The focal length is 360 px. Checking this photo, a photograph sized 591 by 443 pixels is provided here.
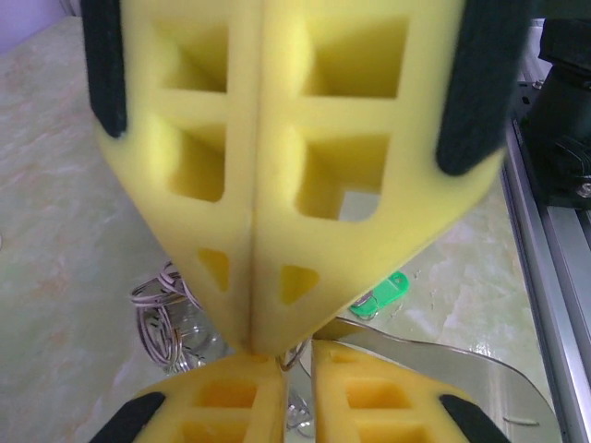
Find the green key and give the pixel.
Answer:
(383,292)

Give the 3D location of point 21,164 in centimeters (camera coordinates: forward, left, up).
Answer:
(37.5, 28.6, 5.9)

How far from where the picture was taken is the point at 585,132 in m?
0.32

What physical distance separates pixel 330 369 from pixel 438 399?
2.1cm

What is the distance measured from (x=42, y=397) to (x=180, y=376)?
0.21m

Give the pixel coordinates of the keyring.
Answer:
(298, 362)

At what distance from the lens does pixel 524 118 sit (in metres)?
0.36

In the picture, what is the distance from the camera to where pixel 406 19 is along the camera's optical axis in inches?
1.35

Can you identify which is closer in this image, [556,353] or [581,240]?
[556,353]

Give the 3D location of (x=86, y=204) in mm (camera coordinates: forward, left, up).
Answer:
(331, 192, 15)

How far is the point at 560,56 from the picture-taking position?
295 mm

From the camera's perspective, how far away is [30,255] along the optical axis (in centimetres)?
29.4

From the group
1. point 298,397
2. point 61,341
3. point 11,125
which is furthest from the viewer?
point 11,125

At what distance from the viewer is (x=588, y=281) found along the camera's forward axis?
25.9cm

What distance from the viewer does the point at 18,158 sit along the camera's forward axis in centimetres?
38.2

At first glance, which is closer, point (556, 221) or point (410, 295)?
point (410, 295)

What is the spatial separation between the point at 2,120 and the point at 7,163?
99 mm

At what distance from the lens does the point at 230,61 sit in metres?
0.04
